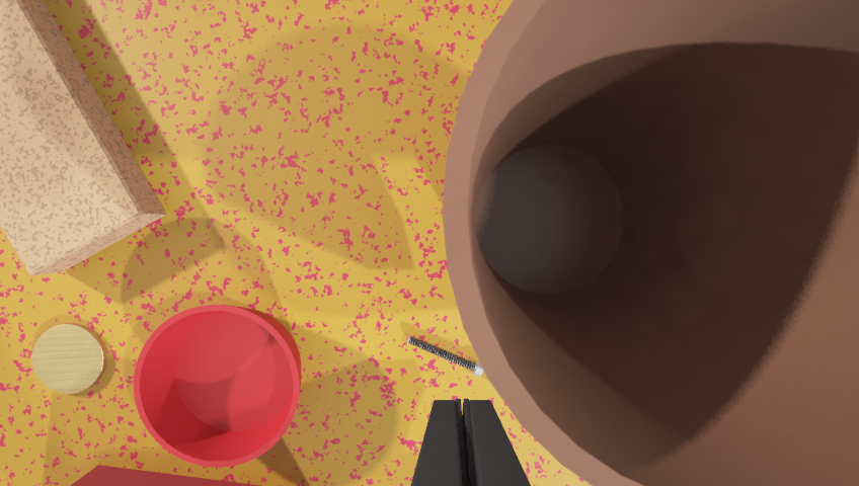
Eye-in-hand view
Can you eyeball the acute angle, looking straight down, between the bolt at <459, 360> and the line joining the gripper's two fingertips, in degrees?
23

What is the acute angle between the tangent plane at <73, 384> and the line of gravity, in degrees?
90

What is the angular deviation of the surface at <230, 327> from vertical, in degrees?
90

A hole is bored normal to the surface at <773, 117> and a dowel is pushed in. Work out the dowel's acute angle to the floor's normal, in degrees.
83

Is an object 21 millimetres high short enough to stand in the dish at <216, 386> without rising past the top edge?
Nope

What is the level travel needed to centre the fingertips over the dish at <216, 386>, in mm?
74

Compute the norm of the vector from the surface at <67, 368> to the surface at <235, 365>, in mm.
58

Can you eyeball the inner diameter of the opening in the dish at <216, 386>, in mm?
47

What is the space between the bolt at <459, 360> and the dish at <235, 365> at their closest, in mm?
36

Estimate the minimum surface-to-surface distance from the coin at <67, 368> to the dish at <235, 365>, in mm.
23

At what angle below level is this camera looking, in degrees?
88

